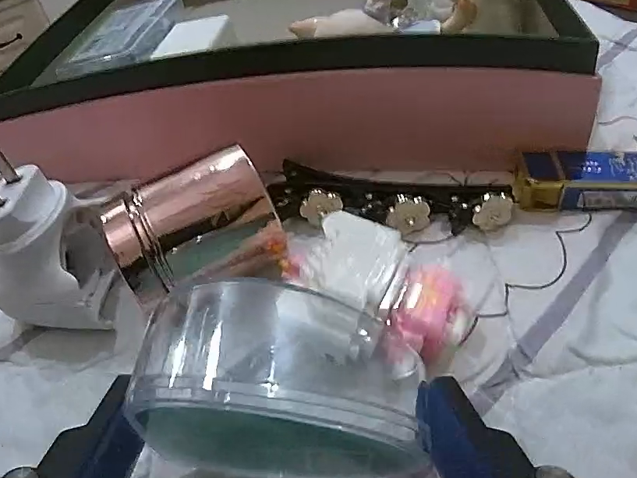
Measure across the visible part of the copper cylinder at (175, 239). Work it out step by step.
Real size ≈ 5.0 cm
Edges: (118, 264), (269, 199)
Size in the image = √((269 - 118)² + (264 - 199)²) = 164 px
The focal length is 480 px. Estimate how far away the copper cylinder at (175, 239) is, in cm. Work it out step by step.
Distance = focal length · real size / size in the image = 480 · 5.0 / 164 = 14.6 cm
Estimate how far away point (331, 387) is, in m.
0.094
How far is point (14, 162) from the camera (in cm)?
22.3
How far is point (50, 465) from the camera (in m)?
0.078
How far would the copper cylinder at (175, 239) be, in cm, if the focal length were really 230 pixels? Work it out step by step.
Distance = focal length · real size / size in the image = 230 · 5.0 / 164 = 7.0 cm
